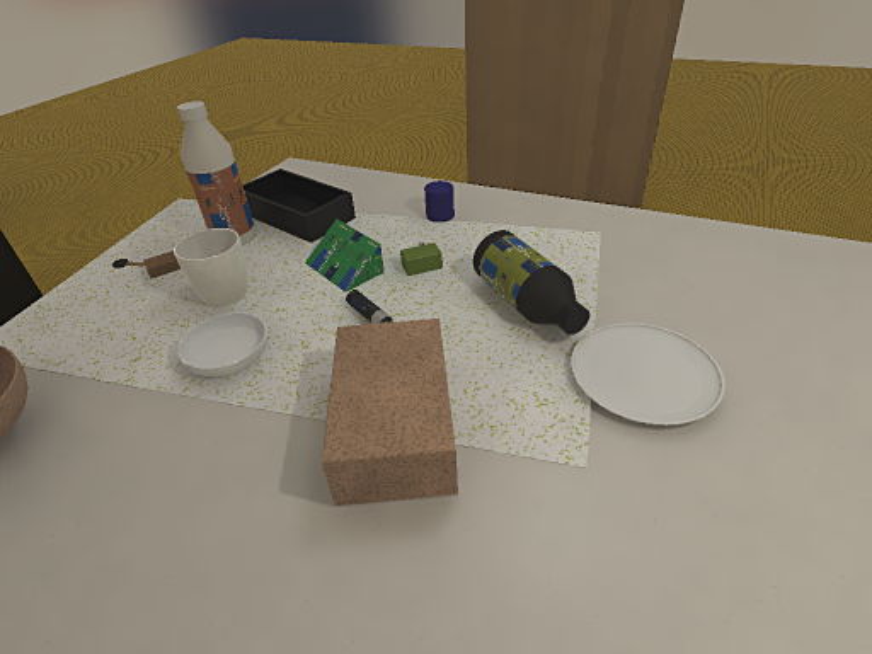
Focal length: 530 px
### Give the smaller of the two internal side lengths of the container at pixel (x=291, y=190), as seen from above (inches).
2.9

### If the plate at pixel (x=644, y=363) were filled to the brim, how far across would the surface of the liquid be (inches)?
5.0

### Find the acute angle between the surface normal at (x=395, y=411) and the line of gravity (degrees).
0

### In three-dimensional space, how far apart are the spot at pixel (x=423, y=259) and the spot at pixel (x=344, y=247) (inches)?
3.9

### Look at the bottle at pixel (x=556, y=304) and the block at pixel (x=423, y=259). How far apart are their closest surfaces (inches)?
2.0

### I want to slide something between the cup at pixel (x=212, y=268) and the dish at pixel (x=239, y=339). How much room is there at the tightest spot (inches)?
1.5

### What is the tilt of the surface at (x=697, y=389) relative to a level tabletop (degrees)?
3

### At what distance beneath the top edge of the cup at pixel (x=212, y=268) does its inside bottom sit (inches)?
2.5

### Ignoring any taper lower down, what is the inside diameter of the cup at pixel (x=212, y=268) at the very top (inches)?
2.6

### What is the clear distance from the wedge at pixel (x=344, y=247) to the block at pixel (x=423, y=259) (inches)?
0.9

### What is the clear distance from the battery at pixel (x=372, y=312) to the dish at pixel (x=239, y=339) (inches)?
3.6

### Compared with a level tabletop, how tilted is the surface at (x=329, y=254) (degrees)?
35

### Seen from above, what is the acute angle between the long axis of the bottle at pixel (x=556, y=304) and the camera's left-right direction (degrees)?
62

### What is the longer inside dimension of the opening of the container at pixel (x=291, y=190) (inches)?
5.7

